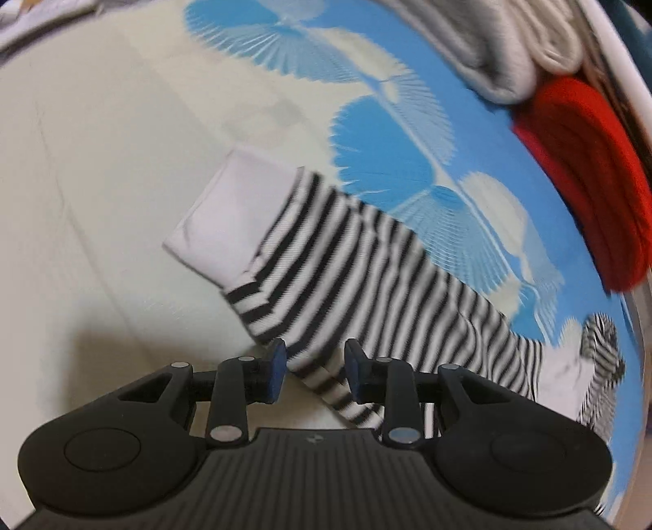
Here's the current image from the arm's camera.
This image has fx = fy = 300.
Q1. quick q: the point at (492, 190) farther from cam than the point at (283, 102)? True or false?
A1. True

Q2. What depth does the camera see the point at (531, 209) at?
A2. 377 millimeters.

Q3. Which object, the point at (155, 300) or the point at (354, 187), has more distance to the camera?
A3. It's the point at (354, 187).

Q4. Compute the norm of the vector from the point at (155, 300) to the point at (354, 187).
A4. Roughly 181 millimeters.

Q5. Which is closer: the point at (165, 186), the point at (488, 67)?
A5. The nearer one is the point at (165, 186).

Q6. Between the point at (165, 186) and the point at (492, 190), what's the distance?
A6. Just about 371 millimeters.

